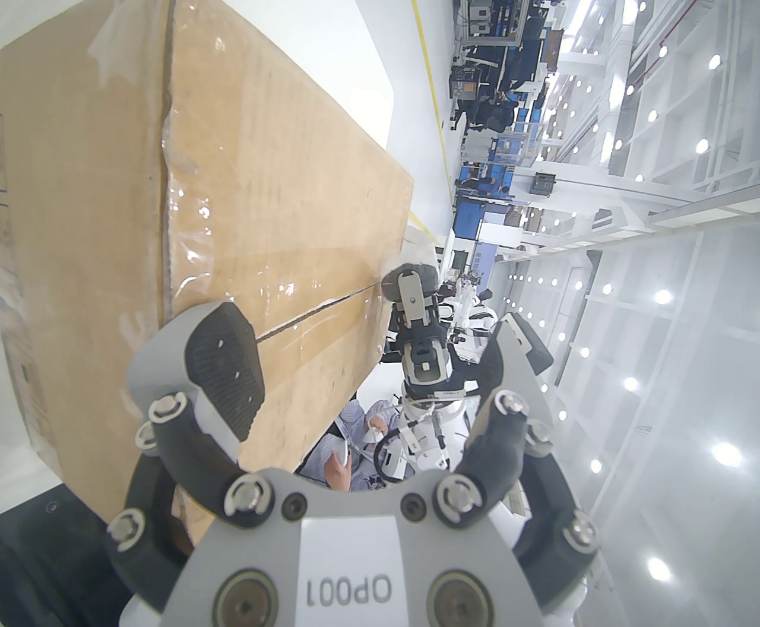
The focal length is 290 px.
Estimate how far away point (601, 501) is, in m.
5.25
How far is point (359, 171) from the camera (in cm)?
19.0
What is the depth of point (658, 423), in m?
4.39
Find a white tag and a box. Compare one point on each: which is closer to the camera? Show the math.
White tag: pixel (352, 582), depth ~ 4.8 cm
Box: pixel (175, 166), depth ~ 7.5 cm
Compare the depths: 4.8 < 7.5
Answer: white tag
